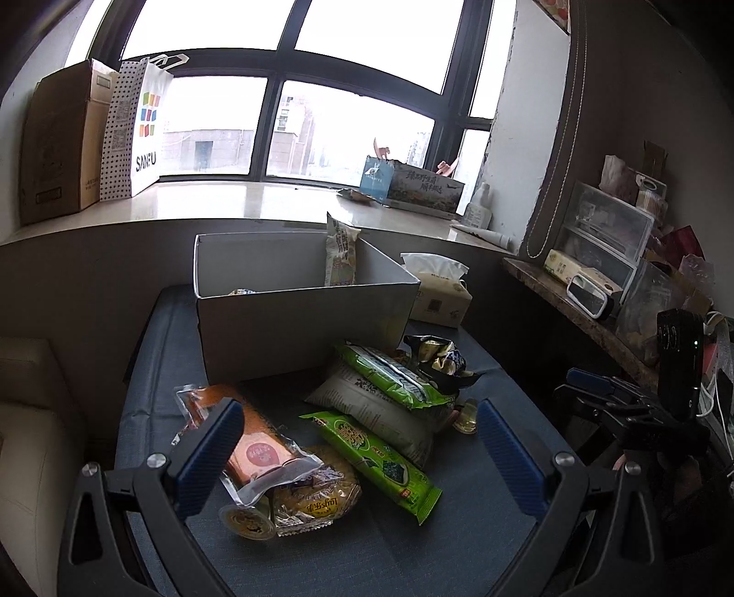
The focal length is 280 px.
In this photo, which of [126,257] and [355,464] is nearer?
[355,464]

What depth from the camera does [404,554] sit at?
184 millimetres

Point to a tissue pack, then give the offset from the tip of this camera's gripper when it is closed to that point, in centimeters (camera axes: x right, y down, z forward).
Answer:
[441,296], offset (14.7, -7.5, 37.8)

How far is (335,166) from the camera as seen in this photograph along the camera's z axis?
0.994 m

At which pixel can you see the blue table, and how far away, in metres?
[459, 542], 0.197 metres

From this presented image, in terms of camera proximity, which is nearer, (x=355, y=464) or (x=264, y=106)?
(x=355, y=464)

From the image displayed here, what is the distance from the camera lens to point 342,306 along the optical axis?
1.097ft

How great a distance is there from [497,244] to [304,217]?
0.601 metres

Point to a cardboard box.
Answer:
(60, 143)

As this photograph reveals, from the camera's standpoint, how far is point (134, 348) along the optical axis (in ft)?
1.543

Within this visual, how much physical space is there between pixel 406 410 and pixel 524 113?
38.94 inches

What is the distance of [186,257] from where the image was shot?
441 millimetres

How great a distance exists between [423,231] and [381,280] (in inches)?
10.79

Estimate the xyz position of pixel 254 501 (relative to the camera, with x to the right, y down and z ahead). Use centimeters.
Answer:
(-8.0, 13.6, 16.7)

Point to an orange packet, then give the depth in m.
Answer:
[250, 434], 0.224 m

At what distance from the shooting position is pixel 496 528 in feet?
0.689

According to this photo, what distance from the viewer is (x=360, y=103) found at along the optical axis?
0.858 metres

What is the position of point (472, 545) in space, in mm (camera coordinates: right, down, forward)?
(109, 223, 194)

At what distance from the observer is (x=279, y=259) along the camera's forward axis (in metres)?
0.469

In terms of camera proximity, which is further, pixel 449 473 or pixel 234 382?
pixel 234 382

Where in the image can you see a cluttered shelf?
(606, 257)

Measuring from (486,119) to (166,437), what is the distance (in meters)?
1.290

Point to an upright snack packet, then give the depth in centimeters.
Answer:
[341, 251], 46.3 centimeters
